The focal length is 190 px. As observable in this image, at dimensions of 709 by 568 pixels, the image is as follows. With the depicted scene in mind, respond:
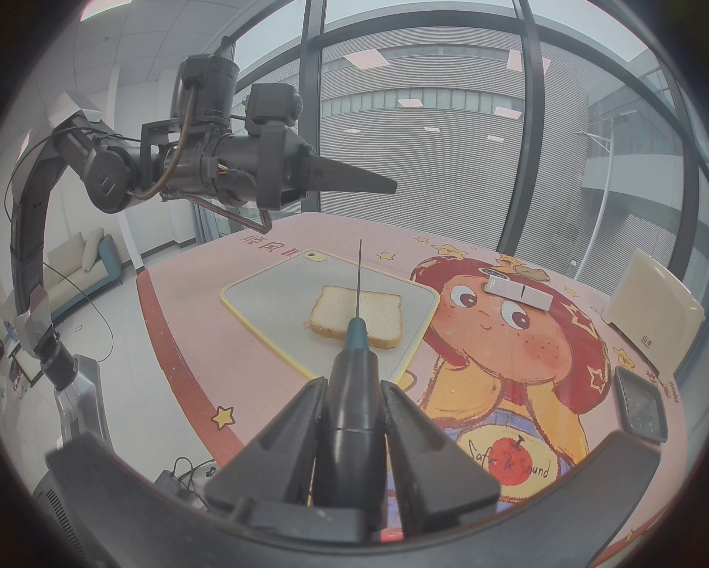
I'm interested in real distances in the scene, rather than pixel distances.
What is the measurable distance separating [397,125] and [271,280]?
1.319 m

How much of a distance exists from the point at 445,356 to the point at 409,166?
128.2 cm

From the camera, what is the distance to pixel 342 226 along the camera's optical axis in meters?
0.533

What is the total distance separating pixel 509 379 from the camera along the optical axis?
0.143 metres

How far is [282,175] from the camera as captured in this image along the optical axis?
10.2 cm

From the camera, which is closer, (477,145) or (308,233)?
(308,233)

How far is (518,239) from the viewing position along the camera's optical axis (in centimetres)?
82.9

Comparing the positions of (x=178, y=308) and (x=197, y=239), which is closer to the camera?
(x=178, y=308)

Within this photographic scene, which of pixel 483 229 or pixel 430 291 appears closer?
pixel 430 291

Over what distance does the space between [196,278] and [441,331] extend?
386mm

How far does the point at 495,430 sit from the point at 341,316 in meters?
0.176

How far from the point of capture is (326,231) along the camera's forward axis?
0.497 metres

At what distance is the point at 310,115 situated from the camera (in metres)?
1.154

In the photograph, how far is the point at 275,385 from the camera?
0.142 meters

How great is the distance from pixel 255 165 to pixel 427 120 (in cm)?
131.5

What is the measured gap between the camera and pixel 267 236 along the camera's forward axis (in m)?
0.465

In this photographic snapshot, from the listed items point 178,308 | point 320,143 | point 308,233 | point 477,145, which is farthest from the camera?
point 320,143

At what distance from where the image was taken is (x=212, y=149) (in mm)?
107

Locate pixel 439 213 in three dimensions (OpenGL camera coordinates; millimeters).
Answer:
(567, 453, -1145)

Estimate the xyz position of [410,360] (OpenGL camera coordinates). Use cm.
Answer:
(5.4, -7.3, -17.0)

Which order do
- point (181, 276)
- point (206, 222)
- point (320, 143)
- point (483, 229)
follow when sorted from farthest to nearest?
point (206, 222) > point (320, 143) > point (483, 229) > point (181, 276)

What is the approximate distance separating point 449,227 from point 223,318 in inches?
51.02

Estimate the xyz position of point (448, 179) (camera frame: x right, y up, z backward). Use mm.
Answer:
(589, 638, -1021)
